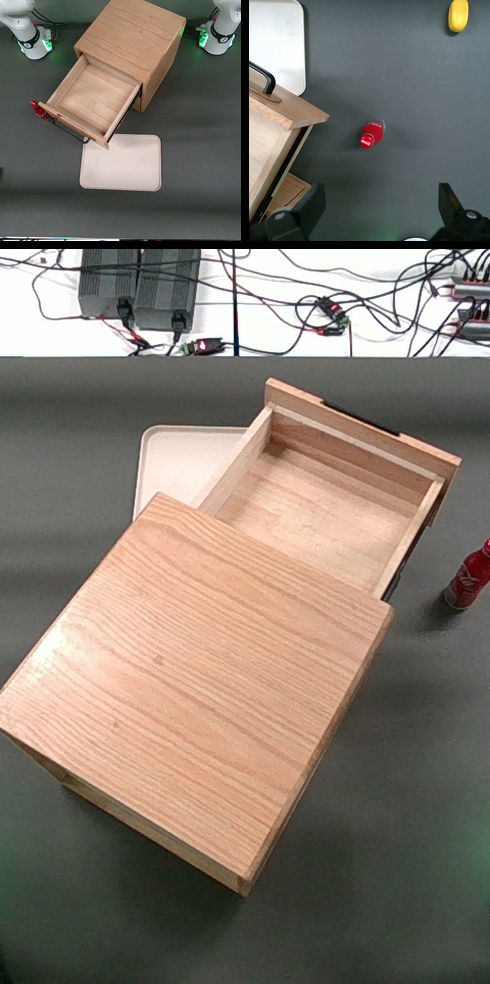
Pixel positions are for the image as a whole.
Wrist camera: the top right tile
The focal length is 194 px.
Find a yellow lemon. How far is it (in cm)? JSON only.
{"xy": [458, 15], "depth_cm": 50.1}
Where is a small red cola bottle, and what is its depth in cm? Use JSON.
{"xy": [372, 134], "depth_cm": 43.3}
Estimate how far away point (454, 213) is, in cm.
10.4
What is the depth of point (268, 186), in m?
0.31
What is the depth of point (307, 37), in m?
0.56
